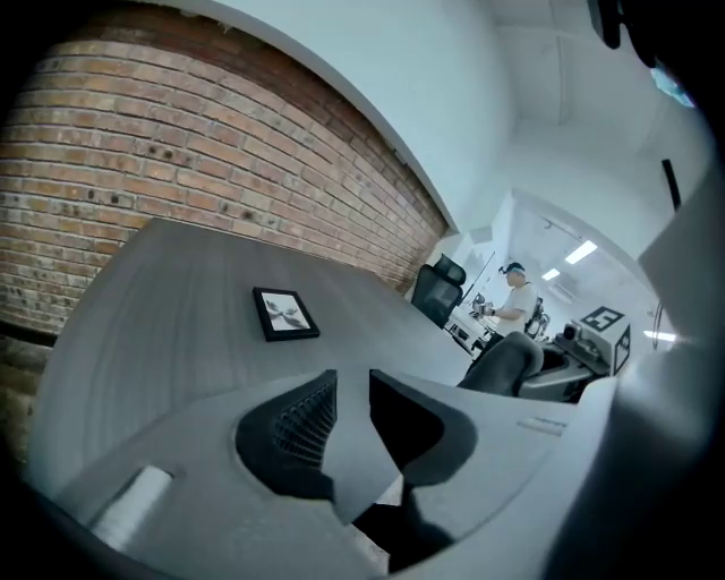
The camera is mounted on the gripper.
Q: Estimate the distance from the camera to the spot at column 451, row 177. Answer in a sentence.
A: The spot at column 451, row 177 has a depth from the camera of 93.2 centimeters.
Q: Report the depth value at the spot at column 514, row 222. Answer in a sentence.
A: From the viewpoint of this photo, the spot at column 514, row 222 is 287.6 centimeters away.
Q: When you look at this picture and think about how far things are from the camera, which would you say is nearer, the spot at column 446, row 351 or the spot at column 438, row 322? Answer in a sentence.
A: Between the spot at column 446, row 351 and the spot at column 438, row 322, the lens is nearest to the spot at column 446, row 351.
